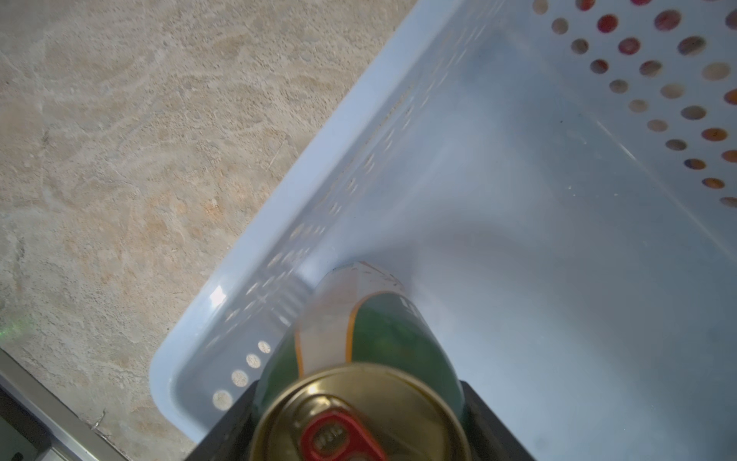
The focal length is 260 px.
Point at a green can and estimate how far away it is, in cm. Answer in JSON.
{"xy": [346, 333], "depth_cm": 7.1}
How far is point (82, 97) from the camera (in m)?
0.174
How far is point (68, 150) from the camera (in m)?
0.178
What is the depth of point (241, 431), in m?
0.069
